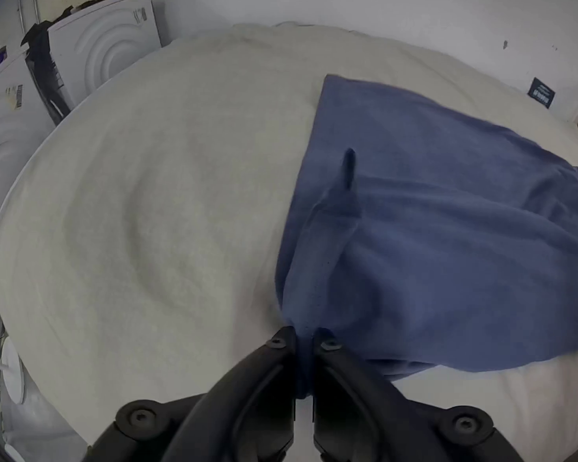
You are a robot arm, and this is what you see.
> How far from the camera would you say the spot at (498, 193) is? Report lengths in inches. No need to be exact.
7
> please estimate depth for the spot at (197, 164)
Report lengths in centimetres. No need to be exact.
19
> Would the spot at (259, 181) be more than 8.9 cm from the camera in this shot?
Yes.
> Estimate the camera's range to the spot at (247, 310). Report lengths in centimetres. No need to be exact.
13
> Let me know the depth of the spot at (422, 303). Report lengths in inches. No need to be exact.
5
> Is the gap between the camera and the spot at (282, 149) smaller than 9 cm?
No.
